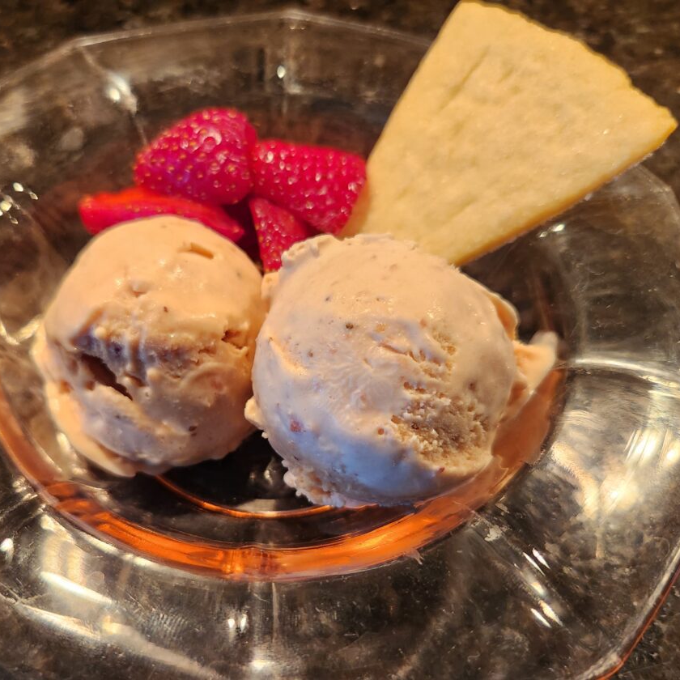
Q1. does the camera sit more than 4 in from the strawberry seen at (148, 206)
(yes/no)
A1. Yes

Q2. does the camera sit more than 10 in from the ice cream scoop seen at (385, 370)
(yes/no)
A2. No

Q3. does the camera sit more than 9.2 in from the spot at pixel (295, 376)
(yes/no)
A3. No

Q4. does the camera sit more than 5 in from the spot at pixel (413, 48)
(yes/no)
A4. Yes

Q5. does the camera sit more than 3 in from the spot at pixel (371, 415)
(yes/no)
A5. Yes

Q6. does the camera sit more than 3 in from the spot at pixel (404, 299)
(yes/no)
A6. Yes

